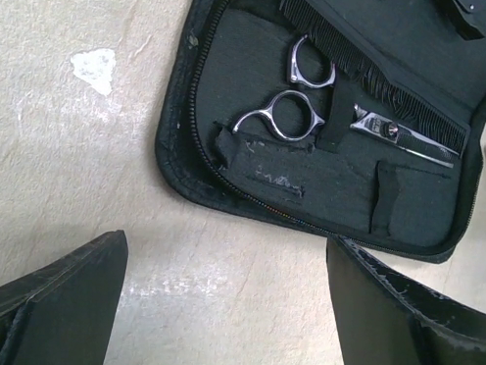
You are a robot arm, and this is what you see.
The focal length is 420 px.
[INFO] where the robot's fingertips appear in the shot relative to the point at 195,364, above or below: above
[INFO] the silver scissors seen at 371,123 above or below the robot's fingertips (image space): above
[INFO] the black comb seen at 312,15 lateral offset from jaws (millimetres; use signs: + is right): 38
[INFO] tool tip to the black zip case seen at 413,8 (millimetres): 172
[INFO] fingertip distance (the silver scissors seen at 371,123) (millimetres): 120
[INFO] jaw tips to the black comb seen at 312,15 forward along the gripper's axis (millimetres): 104
